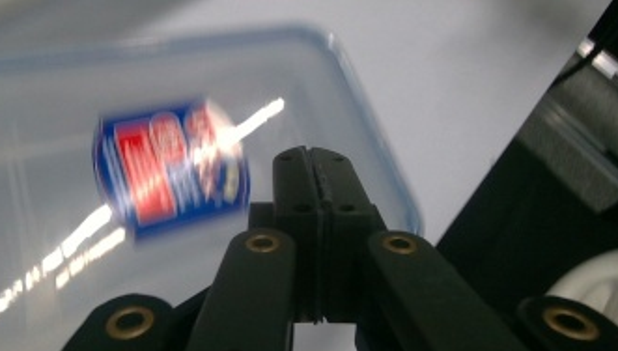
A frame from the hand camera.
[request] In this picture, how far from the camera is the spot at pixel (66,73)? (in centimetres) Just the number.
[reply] 21.9
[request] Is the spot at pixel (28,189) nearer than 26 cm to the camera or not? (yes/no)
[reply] Yes.
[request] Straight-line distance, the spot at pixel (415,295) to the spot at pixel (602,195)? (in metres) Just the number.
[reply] 1.551
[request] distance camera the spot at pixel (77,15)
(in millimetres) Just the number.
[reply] 236
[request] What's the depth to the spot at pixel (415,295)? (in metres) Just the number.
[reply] 0.064
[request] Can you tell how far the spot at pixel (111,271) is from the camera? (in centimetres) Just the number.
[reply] 18.6
